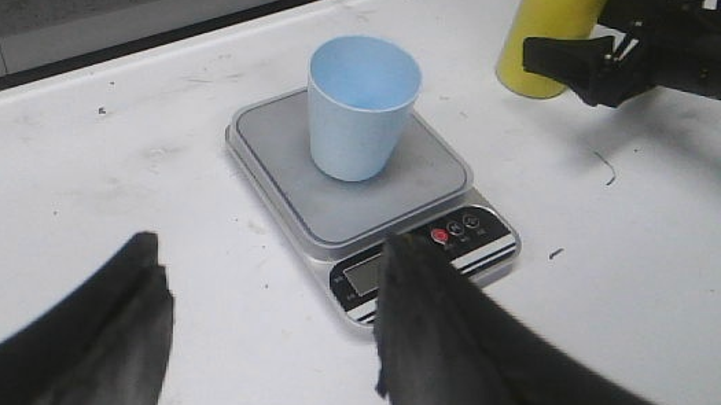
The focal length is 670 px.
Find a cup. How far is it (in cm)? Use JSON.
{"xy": [365, 81], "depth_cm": 47.6}
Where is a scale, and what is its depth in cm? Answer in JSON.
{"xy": [338, 223], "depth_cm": 45.1}
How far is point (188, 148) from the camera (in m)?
0.54
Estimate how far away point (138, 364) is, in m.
0.09
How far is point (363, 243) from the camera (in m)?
0.45
